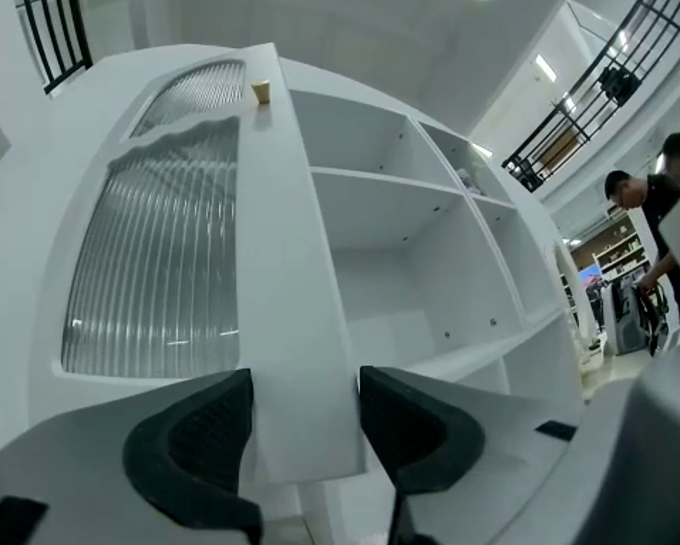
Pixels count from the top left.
(1) How far is the point at column 352, row 387 to the point at column 450, row 144 (mm)? Digits only.
Solution: 860
(2) camera to the point at column 407, row 400 distance pls
Give it in mm. Digits only.
Solution: 67
(3) Checking: how far is the point at column 352, row 387 from my camera right now (mm)? Digits only.
Solution: 100
(4) is the point at column 450, row 144 further away than 1000 millimeters from cam
Return a boolean.
Solution: False
